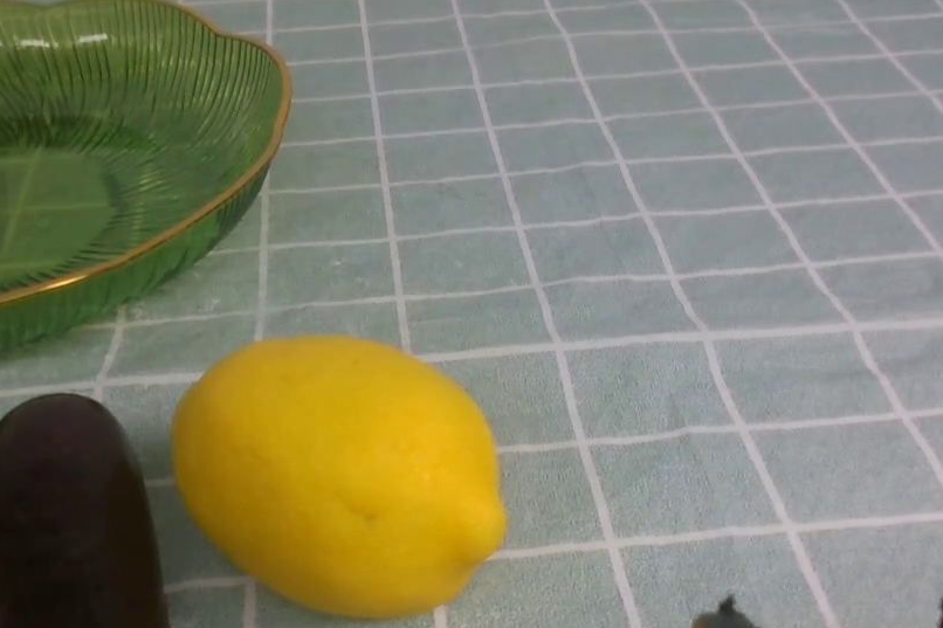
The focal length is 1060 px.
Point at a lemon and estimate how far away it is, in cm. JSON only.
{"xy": [339, 475], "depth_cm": 23.2}
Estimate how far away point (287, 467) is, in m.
0.236
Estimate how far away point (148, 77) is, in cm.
45.7
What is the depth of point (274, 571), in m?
0.250
